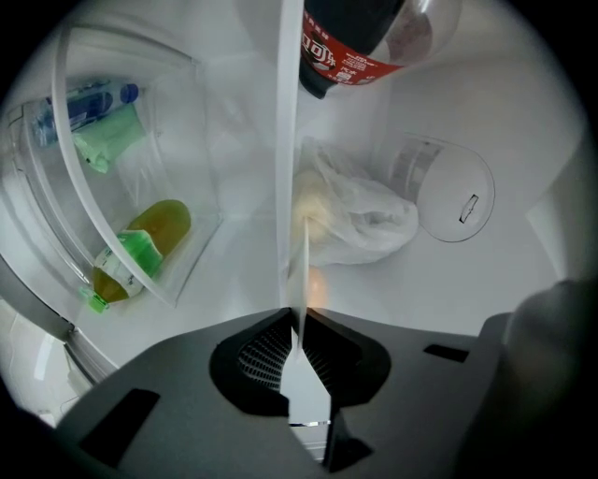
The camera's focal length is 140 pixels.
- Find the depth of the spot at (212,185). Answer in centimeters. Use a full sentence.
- From where the picture was taken, the spot at (212,185) is about 32.2 cm away.
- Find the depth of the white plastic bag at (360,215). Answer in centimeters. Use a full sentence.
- From where the picture was taken, the white plastic bag at (360,215) is about 20.4 cm away.
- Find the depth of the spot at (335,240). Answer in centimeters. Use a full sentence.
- From where the picture was taken, the spot at (335,240) is about 22.4 cm away.
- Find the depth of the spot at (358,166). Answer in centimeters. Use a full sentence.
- From where the picture was taken, the spot at (358,166) is about 28.0 cm away.
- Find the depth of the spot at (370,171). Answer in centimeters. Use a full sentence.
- From where the picture was taken, the spot at (370,171) is about 27.9 cm away.
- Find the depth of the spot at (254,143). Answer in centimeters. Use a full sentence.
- From where the picture was taken, the spot at (254,143) is about 27.1 cm away.
